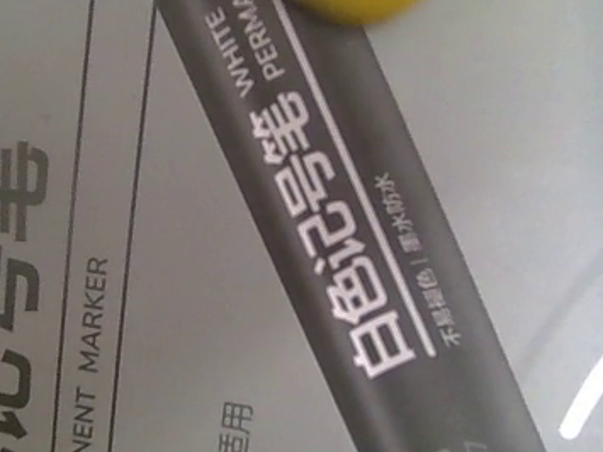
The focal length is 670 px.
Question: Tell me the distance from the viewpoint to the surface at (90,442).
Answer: I'd say 58 mm.

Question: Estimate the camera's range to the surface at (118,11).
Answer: Estimated at 55 mm.

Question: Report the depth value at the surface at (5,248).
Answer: That's 58 mm.

